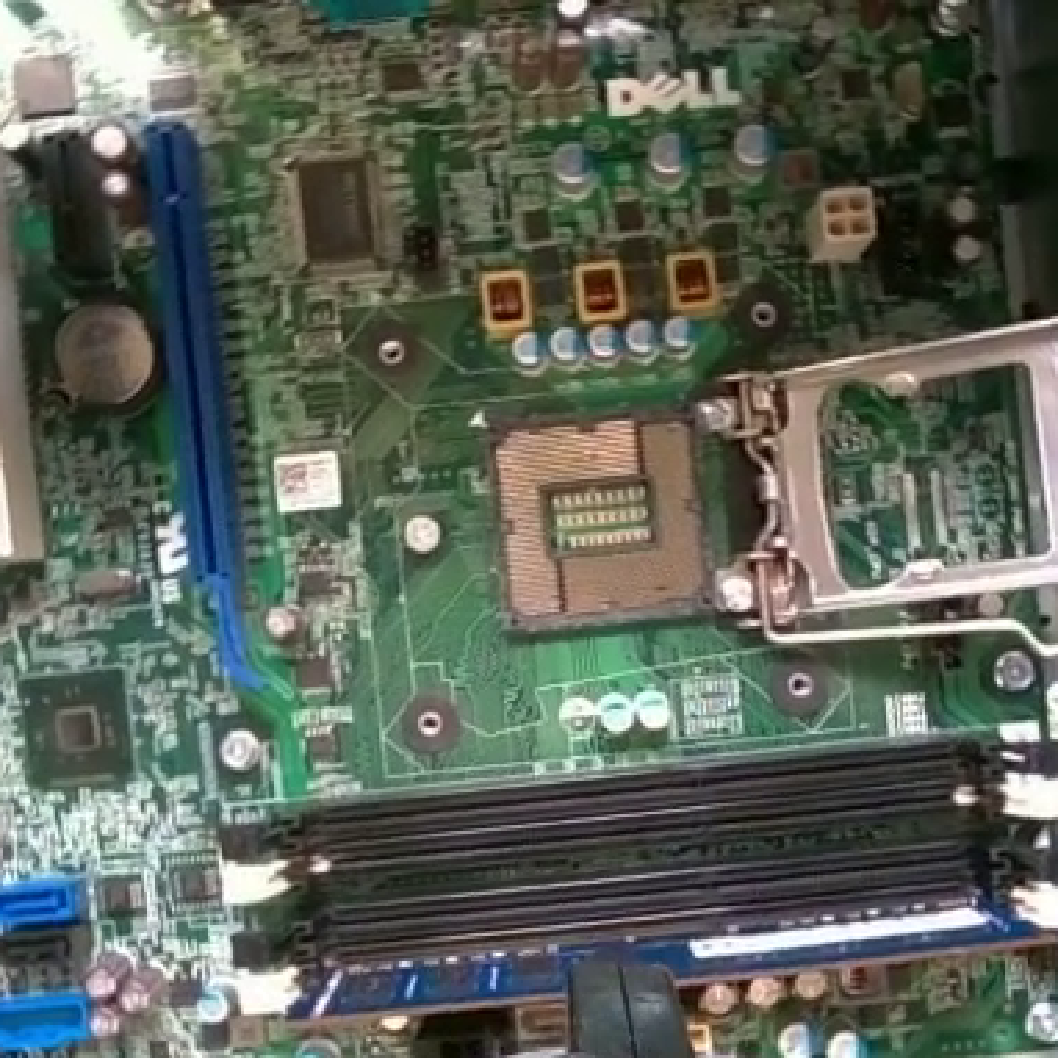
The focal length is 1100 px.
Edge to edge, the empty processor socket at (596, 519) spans 1.5 in.
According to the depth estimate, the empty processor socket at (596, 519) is 8.6 in from the camera.
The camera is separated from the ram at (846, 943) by 7.6 in.
